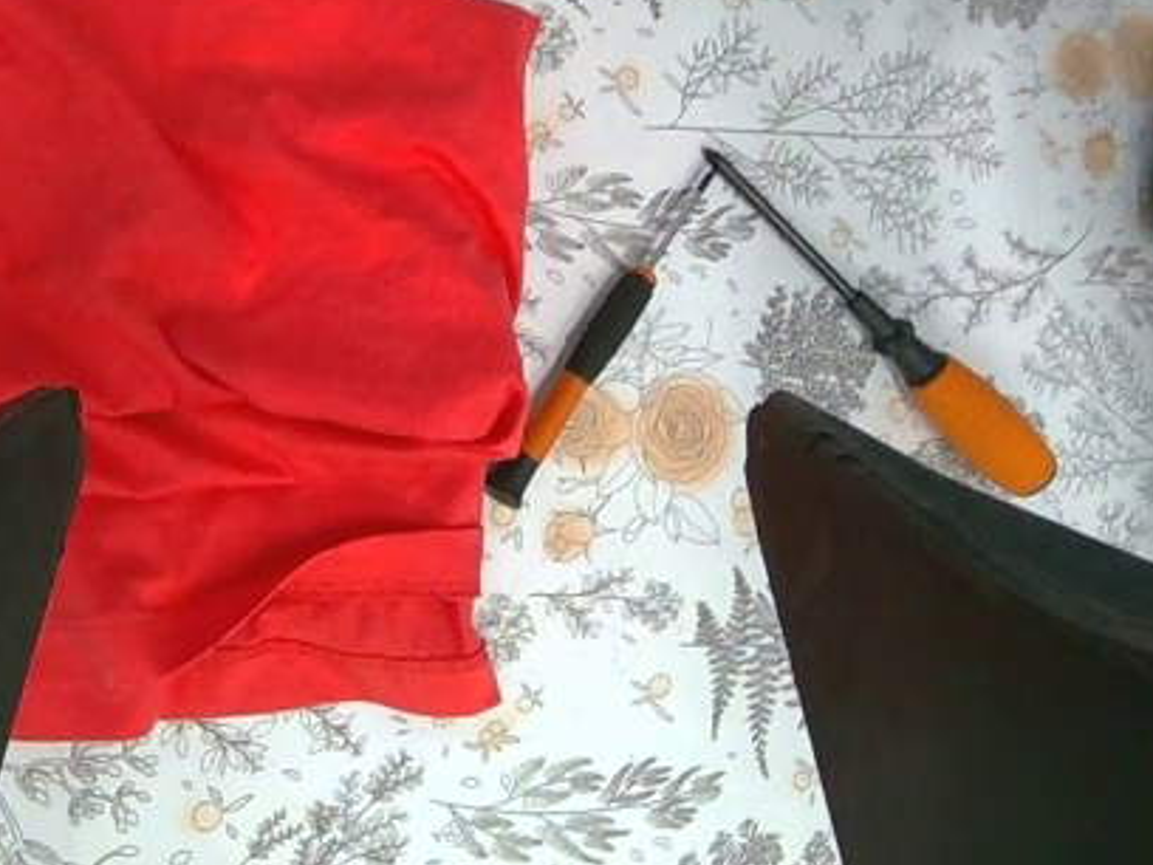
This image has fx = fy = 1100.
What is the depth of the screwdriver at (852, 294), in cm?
42.4
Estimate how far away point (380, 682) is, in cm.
33.9
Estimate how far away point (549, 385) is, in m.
0.376
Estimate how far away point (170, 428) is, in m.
0.315
